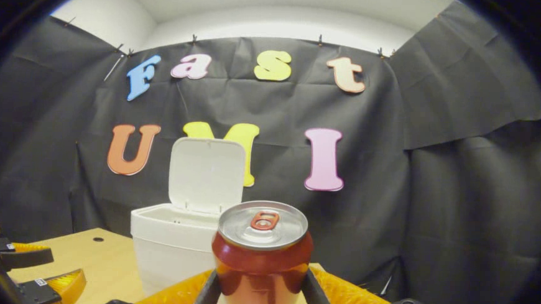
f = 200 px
Operator: Does the camera see the white garbage bin at <174, 251> from a shorter distance than the red pop can at <261, 263>? (yes/no)
Robot: No
Operator: Point <357, 252> — depth?
Robot: 72.4 cm
Operator: Tell me if point <383, 208> is nearer to the camera than 60 cm. (yes/no)
Robot: No
Operator: Where along the depth axis is point <214, 59>, counting from the camera?
Robot: 101.4 cm
Operator: What is the distance between the camera and point <252, 262>?
Robot: 8.8 cm
Operator: Please estimate how far the white garbage bin at <174, 251> lies from the red pop can at <261, 263>.
Robot: 26.3 cm
Operator: Report the depth value at point <157, 251>.
Robot: 26.0 cm
Operator: Quick one: depth of point <191, 109>?
Robot: 92.3 cm
